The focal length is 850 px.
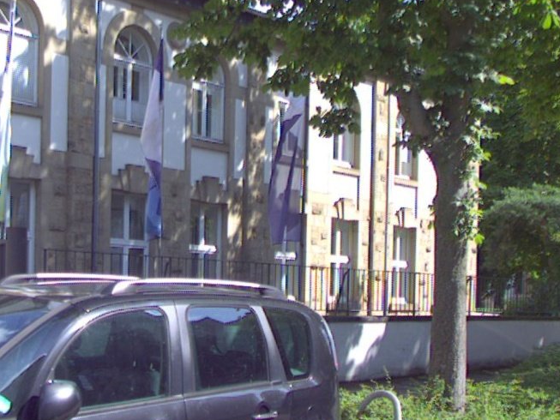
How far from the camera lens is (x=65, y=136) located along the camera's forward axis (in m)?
17.0

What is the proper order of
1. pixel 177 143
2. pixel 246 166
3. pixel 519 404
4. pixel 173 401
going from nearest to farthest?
pixel 173 401, pixel 519 404, pixel 177 143, pixel 246 166

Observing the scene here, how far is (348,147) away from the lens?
25563mm

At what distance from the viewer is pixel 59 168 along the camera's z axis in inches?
664

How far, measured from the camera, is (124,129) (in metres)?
18.3

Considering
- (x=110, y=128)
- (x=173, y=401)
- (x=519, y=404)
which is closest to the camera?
(x=173, y=401)

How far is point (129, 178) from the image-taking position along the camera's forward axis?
59.9ft

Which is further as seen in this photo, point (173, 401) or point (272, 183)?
point (272, 183)

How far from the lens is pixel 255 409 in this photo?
180 inches

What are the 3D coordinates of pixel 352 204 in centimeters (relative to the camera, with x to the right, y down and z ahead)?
(192, -12, 2465)

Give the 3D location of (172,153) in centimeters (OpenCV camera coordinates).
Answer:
(-245, -125, 1940)

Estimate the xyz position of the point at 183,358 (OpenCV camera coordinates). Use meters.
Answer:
(-0.50, 0.74, 4.38)

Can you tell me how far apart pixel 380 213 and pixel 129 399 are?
21.9 m

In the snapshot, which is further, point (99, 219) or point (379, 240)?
point (379, 240)

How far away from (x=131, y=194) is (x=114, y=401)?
1472 cm

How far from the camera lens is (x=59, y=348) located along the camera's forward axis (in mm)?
3806

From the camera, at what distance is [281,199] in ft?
47.1

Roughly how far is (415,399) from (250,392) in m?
4.01

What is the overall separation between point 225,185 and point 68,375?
17.2m

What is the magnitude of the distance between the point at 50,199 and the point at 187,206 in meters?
3.87

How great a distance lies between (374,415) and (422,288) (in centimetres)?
2050

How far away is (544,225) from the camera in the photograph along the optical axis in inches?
1475
